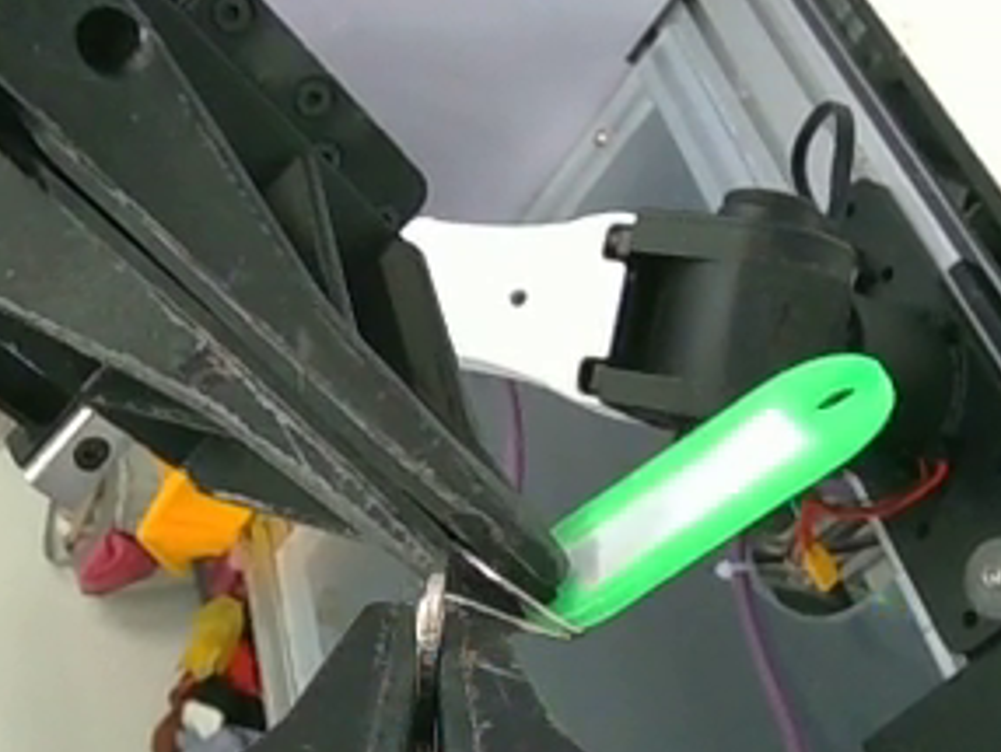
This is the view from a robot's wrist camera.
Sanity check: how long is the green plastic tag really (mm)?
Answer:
42 millimetres
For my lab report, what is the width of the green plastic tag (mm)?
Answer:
12 millimetres
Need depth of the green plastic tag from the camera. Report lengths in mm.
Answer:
155 millimetres
